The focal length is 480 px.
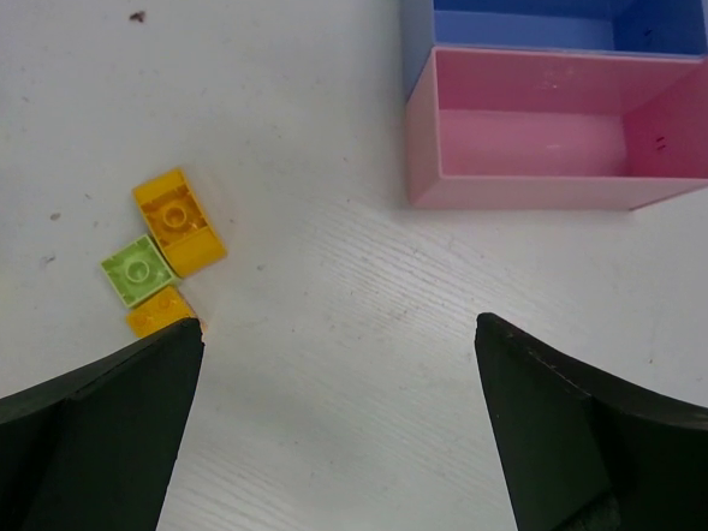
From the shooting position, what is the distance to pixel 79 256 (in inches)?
11.38

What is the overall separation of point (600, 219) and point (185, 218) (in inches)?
10.87

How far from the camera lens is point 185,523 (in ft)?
0.911

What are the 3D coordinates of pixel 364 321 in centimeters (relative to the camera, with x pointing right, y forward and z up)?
(0.7, 30.3, -3.6)

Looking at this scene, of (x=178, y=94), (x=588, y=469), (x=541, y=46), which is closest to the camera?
(x=588, y=469)

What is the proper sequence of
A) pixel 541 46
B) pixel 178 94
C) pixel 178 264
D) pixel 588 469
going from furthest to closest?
1. pixel 541 46
2. pixel 178 94
3. pixel 178 264
4. pixel 588 469

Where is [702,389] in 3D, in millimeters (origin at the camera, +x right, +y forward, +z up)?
(240, 323, -85)

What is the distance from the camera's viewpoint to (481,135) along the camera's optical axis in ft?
1.065

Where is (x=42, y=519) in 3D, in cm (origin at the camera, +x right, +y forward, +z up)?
(-4.9, 7.4, -4.0)

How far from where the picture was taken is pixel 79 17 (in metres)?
0.307

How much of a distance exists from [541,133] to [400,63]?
0.360 feet

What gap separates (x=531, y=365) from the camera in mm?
101

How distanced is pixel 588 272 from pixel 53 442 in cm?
32.5

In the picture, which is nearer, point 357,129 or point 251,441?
point 251,441

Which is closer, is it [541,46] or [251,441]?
[251,441]

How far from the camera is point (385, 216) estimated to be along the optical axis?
1.027 ft

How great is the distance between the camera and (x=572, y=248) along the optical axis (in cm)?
32.5

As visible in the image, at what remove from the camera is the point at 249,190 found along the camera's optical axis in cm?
30.5

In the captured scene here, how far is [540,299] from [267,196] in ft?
0.634

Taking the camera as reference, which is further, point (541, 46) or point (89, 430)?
point (541, 46)

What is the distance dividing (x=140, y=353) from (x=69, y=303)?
0.702ft

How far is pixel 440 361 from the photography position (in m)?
0.305

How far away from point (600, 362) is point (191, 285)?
272 millimetres
